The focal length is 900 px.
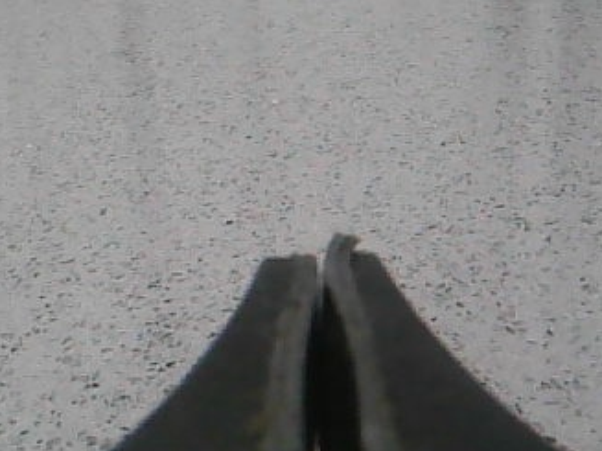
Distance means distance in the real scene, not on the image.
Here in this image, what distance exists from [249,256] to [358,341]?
193 mm

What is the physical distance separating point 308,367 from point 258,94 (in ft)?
1.003

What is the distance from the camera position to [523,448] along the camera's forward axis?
75mm

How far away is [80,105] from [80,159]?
57 millimetres

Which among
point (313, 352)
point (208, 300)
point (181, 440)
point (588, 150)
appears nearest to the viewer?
point (181, 440)

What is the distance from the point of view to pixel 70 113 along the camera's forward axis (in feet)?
1.315

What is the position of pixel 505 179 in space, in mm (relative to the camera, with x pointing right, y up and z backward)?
(70, 16, -310)

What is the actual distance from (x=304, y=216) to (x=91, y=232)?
7.3 cm

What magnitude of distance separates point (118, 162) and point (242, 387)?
0.918 feet

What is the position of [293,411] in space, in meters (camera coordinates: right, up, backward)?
(-0.001, -0.017, -0.088)

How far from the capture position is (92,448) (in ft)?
0.738

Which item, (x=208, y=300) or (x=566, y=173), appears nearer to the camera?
(x=208, y=300)

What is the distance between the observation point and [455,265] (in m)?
0.270

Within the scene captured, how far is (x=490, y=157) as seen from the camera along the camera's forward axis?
12.74 inches

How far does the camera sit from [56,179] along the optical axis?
1.141ft

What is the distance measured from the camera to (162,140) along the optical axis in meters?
0.366

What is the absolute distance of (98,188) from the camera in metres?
0.337

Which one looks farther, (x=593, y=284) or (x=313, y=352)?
(x=593, y=284)

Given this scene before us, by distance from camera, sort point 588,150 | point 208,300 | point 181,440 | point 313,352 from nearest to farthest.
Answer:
1. point 181,440
2. point 313,352
3. point 208,300
4. point 588,150

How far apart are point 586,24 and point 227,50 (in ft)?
0.581

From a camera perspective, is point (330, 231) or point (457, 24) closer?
point (330, 231)

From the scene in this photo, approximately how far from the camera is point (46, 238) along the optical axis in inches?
12.24

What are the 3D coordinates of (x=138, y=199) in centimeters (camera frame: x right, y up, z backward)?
(-5.8, 0.9, -32.6)
